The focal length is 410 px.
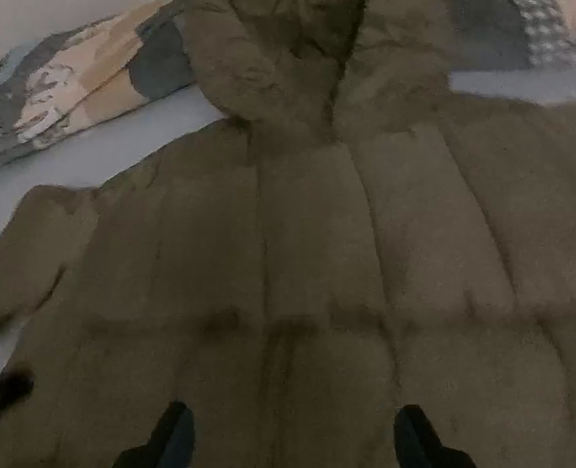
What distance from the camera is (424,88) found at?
1.220ft

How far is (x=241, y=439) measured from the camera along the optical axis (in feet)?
0.634

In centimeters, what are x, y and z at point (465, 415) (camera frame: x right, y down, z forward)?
(8.7, 8.5, 17.0)

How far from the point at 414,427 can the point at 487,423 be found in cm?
10.3

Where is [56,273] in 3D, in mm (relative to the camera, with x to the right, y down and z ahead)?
(-217, 29, 338)

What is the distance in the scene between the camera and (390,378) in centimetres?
19.5

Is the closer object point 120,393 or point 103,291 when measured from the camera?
point 120,393

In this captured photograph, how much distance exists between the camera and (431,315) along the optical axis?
0.210 meters

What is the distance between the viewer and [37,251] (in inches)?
13.88

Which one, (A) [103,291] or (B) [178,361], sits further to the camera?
(A) [103,291]

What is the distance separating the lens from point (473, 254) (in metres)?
0.218

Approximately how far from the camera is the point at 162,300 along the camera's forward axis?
25.1 cm

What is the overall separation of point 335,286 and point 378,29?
26.7 centimetres

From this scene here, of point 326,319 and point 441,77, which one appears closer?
point 326,319

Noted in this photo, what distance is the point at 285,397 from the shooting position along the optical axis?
0.667 ft

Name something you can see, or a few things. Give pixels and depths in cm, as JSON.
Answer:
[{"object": "jacket", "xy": [367, 278], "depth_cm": 22.8}]

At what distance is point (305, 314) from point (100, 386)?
146 millimetres

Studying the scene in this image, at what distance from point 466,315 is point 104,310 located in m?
0.238
